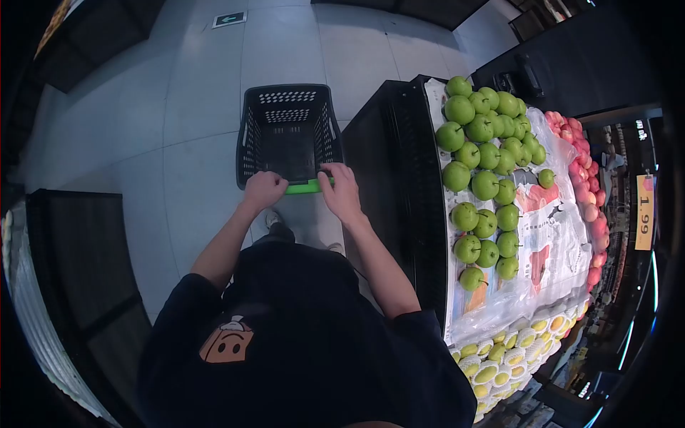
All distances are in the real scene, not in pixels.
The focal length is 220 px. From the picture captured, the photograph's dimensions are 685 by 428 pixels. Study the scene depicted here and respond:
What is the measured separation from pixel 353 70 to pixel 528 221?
58.99 inches

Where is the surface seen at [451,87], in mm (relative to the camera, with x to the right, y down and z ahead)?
(303, -299, 468)

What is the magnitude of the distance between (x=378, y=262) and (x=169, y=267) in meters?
1.41

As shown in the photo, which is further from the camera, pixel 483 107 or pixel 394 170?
pixel 394 170

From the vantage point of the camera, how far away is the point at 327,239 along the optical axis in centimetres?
141.2

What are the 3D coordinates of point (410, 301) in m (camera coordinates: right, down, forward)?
(0.133, 0.182, 0.356)

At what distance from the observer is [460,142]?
17.31 inches

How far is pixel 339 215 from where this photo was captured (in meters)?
0.46

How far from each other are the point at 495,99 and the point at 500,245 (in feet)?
1.43

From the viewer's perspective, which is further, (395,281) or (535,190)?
(535,190)

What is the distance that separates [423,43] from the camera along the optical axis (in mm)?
1582

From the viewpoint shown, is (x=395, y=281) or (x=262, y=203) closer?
(x=395, y=281)

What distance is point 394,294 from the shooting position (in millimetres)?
361

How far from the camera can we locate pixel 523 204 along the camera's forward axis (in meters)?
0.51

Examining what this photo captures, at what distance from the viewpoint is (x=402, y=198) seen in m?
0.63

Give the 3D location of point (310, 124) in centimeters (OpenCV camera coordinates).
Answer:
(-15.1, -45.2, 124.7)

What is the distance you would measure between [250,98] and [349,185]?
0.68 m

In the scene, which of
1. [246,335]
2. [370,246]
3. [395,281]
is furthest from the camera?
[370,246]

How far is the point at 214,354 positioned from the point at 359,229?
0.35 m

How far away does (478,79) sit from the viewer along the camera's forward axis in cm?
164.0

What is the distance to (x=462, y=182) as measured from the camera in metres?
0.46

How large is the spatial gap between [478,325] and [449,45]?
8.081ft

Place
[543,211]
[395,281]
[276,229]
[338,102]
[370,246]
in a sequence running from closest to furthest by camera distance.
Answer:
[395,281]
[370,246]
[543,211]
[276,229]
[338,102]
